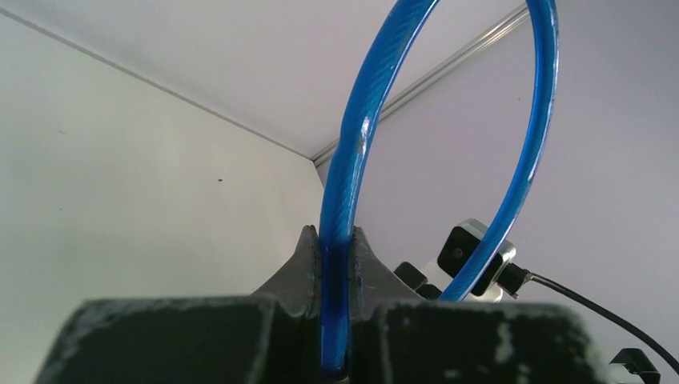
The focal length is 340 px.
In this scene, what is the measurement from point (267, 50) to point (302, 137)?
313 mm

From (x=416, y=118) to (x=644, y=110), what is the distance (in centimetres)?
49.3

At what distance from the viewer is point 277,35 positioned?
0.67 metres

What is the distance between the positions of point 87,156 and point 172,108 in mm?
226

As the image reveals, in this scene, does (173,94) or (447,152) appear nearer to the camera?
(173,94)

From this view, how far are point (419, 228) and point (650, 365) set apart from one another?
55.8 centimetres

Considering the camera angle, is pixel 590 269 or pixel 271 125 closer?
pixel 590 269

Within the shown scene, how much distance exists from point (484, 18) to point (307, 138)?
21.69 inches

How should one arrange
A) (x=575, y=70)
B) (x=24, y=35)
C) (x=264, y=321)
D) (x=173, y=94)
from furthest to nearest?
1. (x=575, y=70)
2. (x=173, y=94)
3. (x=24, y=35)
4. (x=264, y=321)

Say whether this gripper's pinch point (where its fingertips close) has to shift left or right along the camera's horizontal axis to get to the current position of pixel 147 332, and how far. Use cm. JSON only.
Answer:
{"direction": "left", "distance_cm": 1.7}

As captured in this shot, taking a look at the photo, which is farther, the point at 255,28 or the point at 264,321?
the point at 255,28

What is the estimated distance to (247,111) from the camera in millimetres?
812

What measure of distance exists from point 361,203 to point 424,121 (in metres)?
0.29

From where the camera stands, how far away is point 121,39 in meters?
0.57

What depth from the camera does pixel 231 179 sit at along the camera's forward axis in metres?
0.67

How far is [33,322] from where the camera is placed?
0.31m

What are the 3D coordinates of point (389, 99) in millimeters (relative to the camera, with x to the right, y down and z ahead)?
(138, -267, 980)

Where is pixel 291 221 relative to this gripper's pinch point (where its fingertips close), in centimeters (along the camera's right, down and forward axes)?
(-10.8, 4.5, 61.7)

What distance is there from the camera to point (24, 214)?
0.35 metres

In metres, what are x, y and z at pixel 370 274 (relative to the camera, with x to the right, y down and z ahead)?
(0.008, 0.022, 0.091)

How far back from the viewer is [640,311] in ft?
2.13

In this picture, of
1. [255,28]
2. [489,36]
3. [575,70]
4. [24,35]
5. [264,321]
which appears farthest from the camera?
[489,36]

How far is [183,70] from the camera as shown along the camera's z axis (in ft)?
2.16

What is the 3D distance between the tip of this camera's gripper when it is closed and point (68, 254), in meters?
0.36

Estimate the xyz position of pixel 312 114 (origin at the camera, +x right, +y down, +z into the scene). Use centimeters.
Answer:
(-7.5, -20.7, 90.8)

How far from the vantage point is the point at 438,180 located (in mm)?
899

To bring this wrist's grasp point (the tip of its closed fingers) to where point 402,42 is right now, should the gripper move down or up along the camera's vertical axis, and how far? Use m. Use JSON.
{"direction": "up", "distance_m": 0.065}
